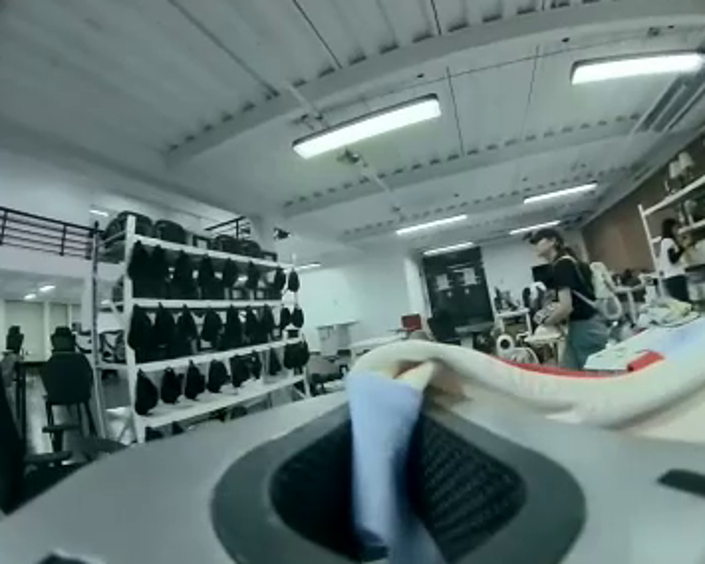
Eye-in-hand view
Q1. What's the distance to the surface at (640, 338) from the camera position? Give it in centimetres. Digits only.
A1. 124.1

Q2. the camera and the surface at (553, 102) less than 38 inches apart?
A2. nope

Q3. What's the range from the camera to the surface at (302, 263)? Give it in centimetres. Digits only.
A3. 522.1

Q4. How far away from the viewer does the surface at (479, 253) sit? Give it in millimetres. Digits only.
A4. 5259

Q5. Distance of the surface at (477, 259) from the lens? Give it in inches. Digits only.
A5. 207.6

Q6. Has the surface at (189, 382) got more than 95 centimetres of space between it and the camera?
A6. yep

